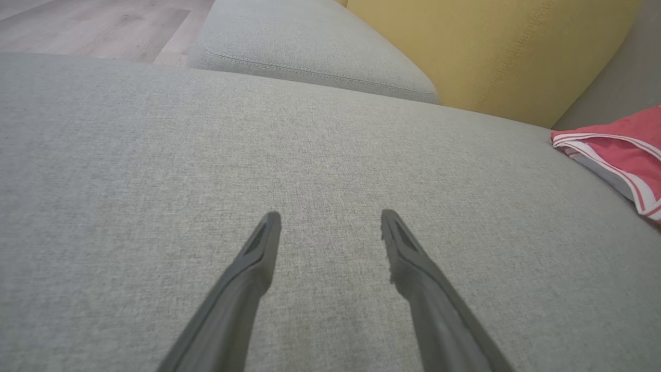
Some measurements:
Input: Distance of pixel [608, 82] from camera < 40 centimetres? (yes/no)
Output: No.
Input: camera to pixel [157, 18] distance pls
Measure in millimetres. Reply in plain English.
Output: Pixel [157, 18] has a depth from the camera of 1544 millimetres.
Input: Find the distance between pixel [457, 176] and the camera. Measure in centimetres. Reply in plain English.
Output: In this image, the depth of pixel [457, 176] is roughly 22.4 centimetres.
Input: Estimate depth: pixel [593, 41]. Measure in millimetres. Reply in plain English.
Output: The depth of pixel [593, 41] is 507 millimetres.
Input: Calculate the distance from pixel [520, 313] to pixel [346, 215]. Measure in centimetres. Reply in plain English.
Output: As the crow flies, pixel [520, 313] to pixel [346, 215] is 11.6 centimetres.
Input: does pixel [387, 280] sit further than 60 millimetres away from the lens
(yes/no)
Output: Yes.
